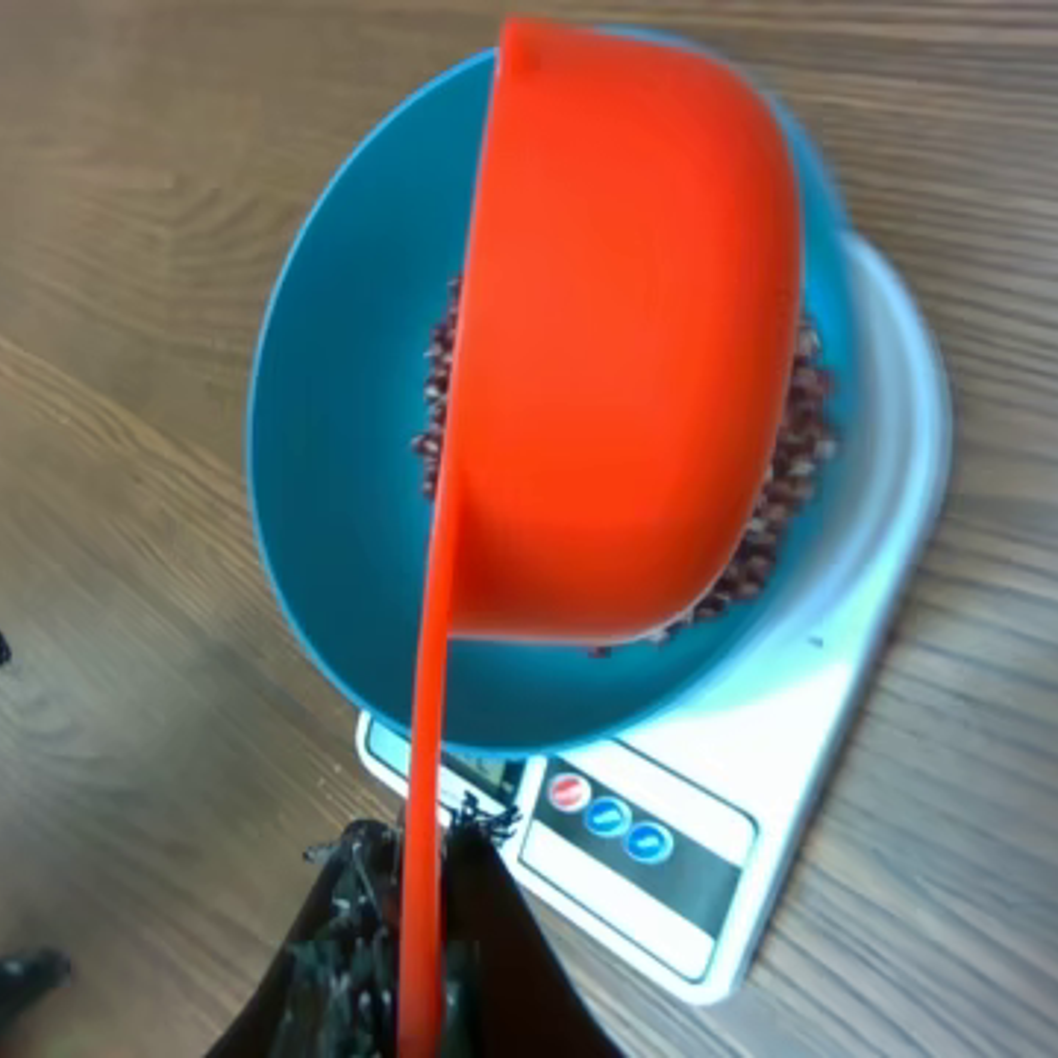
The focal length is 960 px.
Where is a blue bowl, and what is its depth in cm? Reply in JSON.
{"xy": [542, 700], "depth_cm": 24.5}
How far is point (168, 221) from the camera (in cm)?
48.9
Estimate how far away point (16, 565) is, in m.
0.554
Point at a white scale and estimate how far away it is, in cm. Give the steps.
Pixel: (665, 812)
Edges: (560, 913), (948, 407)
Size in pixels = √((948 − 560)² + (913 − 407)²) = 638 px
Actual size ≈ 18.3 cm
Depth = focal length × actual size ÷ size in pixels = 960 × 18.3 ÷ 638 = 27.5 cm
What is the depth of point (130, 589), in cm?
47.9
